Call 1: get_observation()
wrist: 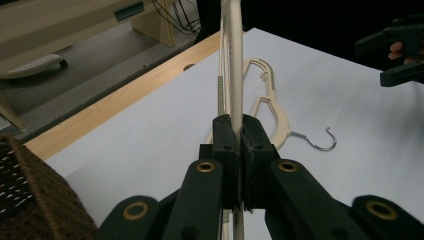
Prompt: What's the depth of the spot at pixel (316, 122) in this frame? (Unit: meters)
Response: About 0.405 meters

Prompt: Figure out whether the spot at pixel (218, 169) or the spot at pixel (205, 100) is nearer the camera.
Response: The spot at pixel (218, 169)

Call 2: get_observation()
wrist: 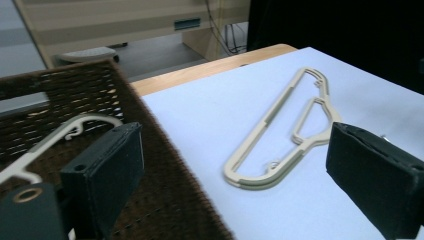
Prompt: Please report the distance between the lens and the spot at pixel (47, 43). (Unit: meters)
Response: About 1.161 meters

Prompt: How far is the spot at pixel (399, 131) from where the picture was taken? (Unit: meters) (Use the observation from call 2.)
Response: About 0.404 meters

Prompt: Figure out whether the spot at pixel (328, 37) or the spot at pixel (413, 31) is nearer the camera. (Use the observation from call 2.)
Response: The spot at pixel (413, 31)

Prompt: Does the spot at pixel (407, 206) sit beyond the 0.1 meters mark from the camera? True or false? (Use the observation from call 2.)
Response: False

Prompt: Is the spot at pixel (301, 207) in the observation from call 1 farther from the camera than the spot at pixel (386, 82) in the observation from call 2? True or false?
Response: False

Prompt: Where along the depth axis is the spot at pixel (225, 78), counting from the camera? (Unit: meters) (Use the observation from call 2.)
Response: About 0.520 meters

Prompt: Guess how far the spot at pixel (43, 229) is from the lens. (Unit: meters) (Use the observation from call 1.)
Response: About 0.294 meters

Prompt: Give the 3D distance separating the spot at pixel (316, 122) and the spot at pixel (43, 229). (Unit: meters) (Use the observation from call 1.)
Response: About 0.463 meters

